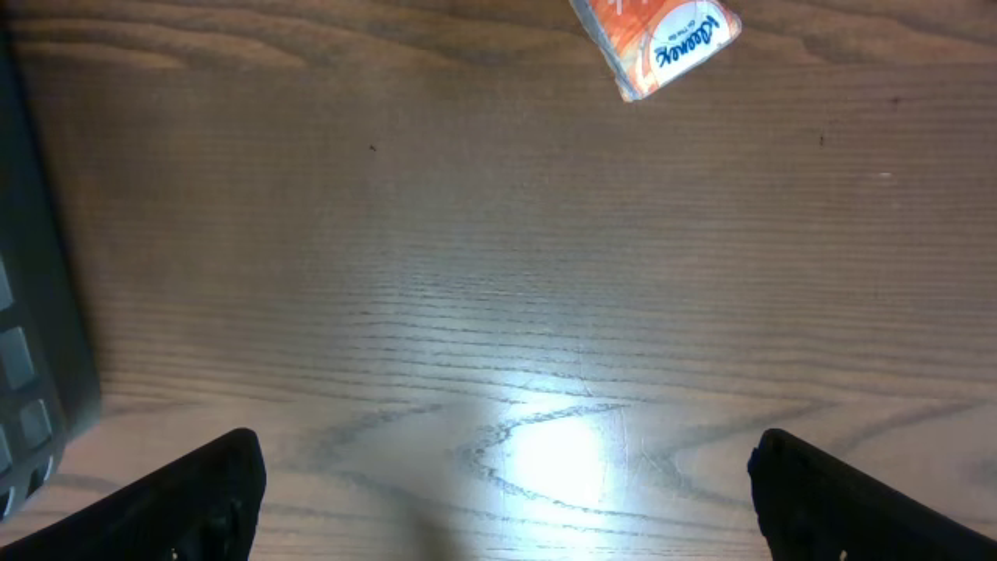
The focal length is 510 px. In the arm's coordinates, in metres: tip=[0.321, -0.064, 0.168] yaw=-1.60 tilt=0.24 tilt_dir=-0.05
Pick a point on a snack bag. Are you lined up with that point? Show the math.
Snack bag: pixel (656, 36)
Going straight down, the gripper lands at: (498, 272)
Gap right in the image ~ 0.064 m
Gap up in the image ~ 0.109 m
Image right, in the arm's axes = (cos(yaw), sin(yaw)) = (cos(-1.60), sin(-1.60)) = (-0.029, -1.000)
Image up, in the arm's axes = (-sin(yaw), cos(yaw)) = (1.000, -0.029)
Move = gap right * image right + gap up * image up = 0.064 * (-0.029, -1.000) + 0.109 * (1.000, -0.029) = (0.107, -0.067) m
Goal = tip + move = (0.321, -0.064) + (0.107, -0.067) = (0.428, -0.131) m
Distance to move = sqrt(0.107**2 + (-0.067)**2) = 0.126 m
Lined up (within 0.02 m)? 0.126 >= 0.02, so no
